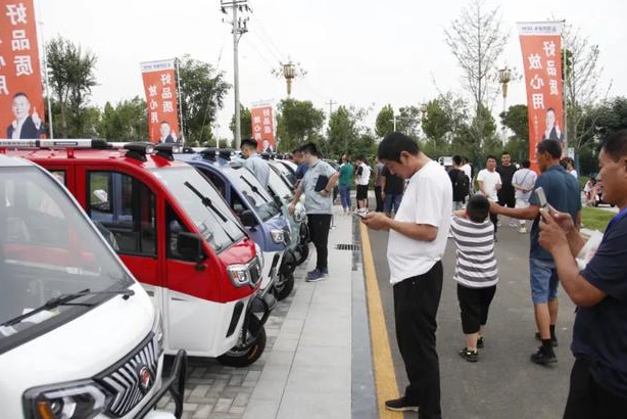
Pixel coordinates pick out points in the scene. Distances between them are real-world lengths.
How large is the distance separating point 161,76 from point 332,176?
37.1 ft

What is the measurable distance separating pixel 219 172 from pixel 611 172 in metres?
4.77

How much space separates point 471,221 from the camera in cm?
475

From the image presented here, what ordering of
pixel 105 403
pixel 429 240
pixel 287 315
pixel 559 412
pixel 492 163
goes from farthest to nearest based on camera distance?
pixel 492 163 > pixel 287 315 > pixel 559 412 > pixel 429 240 > pixel 105 403

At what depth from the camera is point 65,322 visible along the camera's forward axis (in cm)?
213

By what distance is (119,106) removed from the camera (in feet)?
172

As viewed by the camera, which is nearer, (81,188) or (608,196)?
(608,196)

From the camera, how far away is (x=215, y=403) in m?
3.90

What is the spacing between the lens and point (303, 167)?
1162 centimetres

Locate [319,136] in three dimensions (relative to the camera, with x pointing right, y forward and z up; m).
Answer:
(0.49, 44.26, 6.34)

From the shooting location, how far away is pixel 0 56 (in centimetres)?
738

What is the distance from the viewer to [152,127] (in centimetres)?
1746

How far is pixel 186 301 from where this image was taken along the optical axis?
12.8ft

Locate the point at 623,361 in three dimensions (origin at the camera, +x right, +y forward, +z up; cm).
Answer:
(124, 203, -61)

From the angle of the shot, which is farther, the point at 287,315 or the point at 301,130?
the point at 301,130

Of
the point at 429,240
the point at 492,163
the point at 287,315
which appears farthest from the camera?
the point at 492,163

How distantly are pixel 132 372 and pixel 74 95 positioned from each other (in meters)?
35.5

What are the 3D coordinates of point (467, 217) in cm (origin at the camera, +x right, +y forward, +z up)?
(145, 481, -7)

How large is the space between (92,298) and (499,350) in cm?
409

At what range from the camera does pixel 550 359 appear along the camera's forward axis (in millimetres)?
4725

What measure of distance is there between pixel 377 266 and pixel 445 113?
92.5 ft

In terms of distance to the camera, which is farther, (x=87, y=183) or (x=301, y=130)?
(x=301, y=130)

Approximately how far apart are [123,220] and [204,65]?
128 ft
